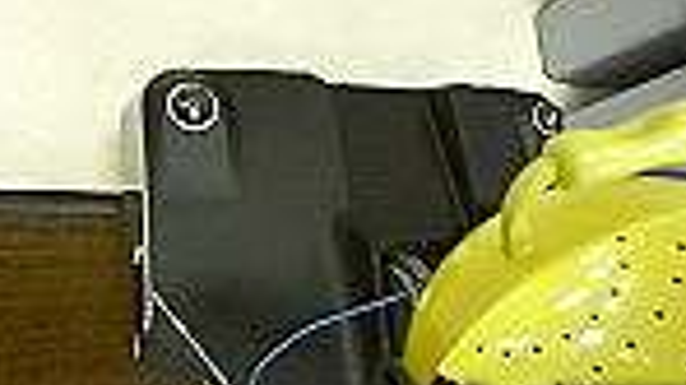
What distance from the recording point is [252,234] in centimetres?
45.6

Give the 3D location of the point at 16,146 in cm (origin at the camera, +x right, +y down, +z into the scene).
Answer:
(-44.5, -6.3, 56.3)

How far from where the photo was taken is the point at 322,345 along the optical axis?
1.424 feet

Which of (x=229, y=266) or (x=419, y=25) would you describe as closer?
(x=229, y=266)

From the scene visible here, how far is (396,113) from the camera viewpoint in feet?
2.085

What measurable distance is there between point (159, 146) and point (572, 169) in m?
0.418

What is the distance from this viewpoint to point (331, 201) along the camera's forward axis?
0.497m

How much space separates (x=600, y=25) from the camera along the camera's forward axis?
96.7cm

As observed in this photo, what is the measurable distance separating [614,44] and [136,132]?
100.0 centimetres

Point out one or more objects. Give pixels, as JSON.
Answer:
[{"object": "yellow-green perforated bowl", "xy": [600, 289]}]

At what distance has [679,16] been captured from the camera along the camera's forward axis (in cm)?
86.6

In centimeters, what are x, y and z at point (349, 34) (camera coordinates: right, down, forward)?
(1.2, -29.4, 79.0)

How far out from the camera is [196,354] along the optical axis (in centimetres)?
40.8

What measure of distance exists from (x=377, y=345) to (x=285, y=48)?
569mm

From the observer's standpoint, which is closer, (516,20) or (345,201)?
(345,201)

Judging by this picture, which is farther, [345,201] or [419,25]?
[419,25]

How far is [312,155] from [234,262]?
0.157 meters

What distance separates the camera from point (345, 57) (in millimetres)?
785
